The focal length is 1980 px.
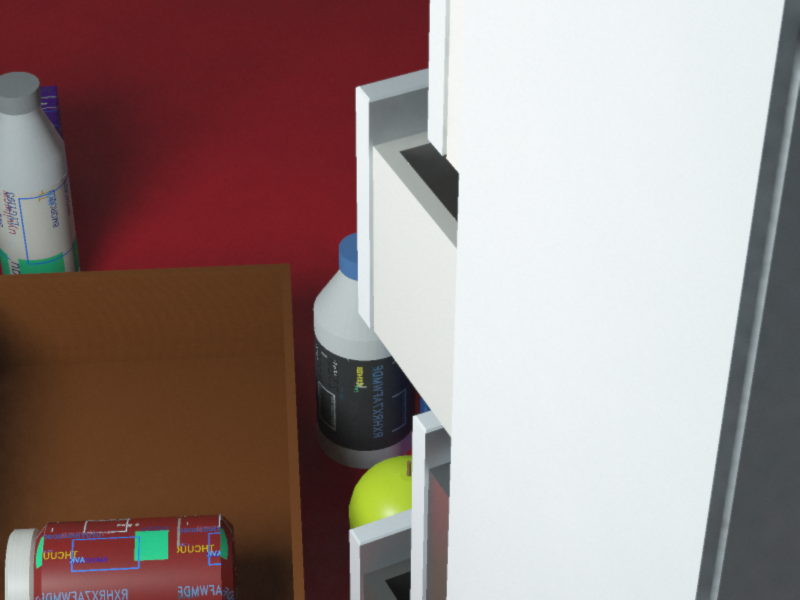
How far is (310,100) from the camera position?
1528mm

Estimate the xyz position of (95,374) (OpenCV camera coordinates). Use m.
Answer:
(-0.196, 0.048, 1.279)

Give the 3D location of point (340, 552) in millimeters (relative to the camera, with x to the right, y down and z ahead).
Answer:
(-35, 148, 1164)

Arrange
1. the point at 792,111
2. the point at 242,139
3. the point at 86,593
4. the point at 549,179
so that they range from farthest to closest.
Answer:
the point at 242,139
the point at 86,593
the point at 549,179
the point at 792,111

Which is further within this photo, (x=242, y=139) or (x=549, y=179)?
(x=242, y=139)

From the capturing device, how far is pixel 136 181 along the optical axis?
56.91 inches

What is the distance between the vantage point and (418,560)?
0.908m

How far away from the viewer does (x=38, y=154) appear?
4.134 ft

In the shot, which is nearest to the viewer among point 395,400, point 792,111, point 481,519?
point 792,111

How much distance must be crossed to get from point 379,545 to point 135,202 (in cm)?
50.7

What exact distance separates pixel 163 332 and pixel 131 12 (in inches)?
17.31

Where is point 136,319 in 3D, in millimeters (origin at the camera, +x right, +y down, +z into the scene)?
(-168, 12, 1266)

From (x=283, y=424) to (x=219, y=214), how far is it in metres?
0.228

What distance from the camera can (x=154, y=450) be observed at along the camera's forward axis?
1.225 metres

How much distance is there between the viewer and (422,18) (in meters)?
1.620

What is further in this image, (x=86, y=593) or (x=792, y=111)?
(x=86, y=593)

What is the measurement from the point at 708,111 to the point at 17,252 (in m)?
0.847

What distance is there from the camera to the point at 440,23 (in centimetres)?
71.4

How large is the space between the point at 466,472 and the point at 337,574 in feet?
1.305

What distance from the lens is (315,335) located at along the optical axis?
1179mm

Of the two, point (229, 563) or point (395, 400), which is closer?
point (229, 563)

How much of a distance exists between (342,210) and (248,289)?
7.14 inches

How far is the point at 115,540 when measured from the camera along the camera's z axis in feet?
3.488
